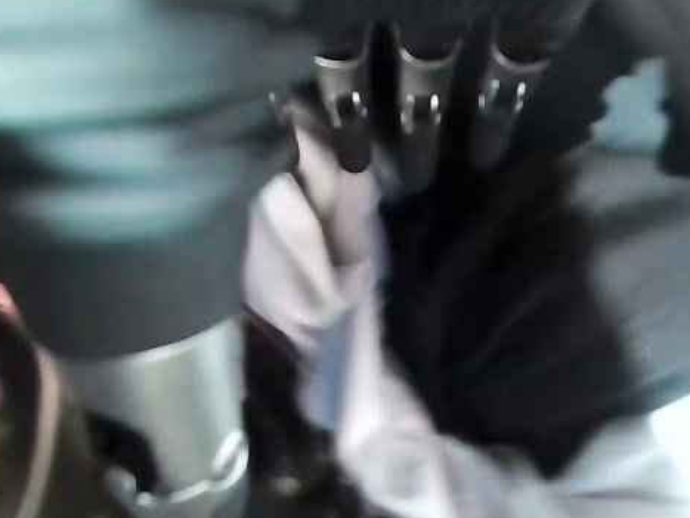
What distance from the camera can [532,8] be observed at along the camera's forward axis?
0.221ft

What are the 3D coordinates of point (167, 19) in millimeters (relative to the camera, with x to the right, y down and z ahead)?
(-16, -22, 45)

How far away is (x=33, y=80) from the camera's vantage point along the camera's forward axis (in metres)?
0.044

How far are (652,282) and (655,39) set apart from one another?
59mm

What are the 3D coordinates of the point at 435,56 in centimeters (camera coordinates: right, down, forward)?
(1.9, -4.2, 10.0)

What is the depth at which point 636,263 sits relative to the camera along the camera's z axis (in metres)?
0.116

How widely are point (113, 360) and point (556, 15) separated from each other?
0.080 m

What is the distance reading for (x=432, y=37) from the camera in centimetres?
9.5

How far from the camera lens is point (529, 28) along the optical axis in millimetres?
76

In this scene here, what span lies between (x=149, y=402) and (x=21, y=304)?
0.84 inches

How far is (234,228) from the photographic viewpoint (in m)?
0.064

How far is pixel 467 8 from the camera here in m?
0.065

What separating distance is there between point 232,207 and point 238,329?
0.075 ft

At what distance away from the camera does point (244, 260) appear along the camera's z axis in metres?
0.070

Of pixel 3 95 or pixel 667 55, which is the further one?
pixel 667 55

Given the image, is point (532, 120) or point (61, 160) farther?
point (532, 120)

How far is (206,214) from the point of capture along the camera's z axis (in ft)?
0.194

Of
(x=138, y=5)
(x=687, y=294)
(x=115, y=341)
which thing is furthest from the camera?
(x=687, y=294)

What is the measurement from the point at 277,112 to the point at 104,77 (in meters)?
0.022

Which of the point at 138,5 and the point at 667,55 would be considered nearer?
the point at 138,5

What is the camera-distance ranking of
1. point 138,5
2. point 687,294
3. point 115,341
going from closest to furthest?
point 138,5, point 115,341, point 687,294

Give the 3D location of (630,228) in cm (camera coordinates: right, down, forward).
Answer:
(7.3, -0.8, 11.8)
